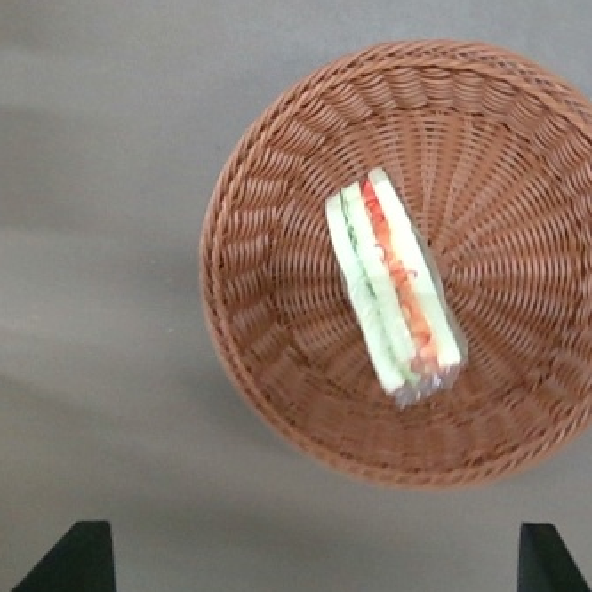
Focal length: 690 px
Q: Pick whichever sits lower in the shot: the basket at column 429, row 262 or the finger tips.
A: The finger tips.
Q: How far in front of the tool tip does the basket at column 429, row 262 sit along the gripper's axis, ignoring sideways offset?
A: 25.8 cm.
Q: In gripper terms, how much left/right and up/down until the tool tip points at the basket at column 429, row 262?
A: 4.7 cm to the right / 4.0 cm up.
